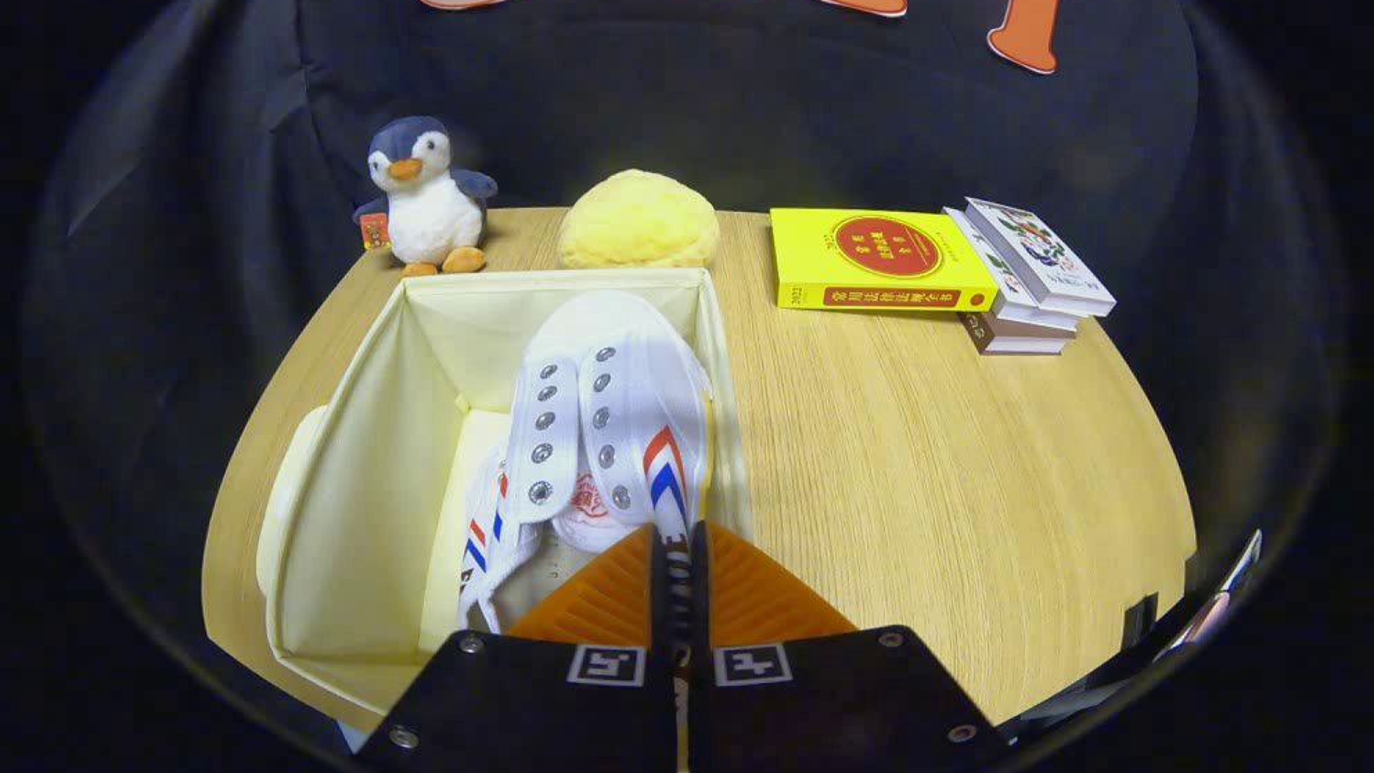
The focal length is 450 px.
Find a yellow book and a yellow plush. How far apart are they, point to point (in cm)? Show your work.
Yellow book: pixel (864, 259), depth ~ 46.9 cm
Yellow plush: pixel (643, 222), depth ~ 40.4 cm
Gap across the image ~ 24.0 cm
Depth gap = 46.9 - 40.4 = 6.5 cm
Total distance = sqrt(gap across the image**2 + depth gap**2) = sqrt(24.0**2 + 6.5**2) = 24.9 cm
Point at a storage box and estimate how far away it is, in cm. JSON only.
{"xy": [366, 513], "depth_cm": 19.7}
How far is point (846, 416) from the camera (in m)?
0.38
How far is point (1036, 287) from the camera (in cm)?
40.9
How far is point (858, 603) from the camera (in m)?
0.24
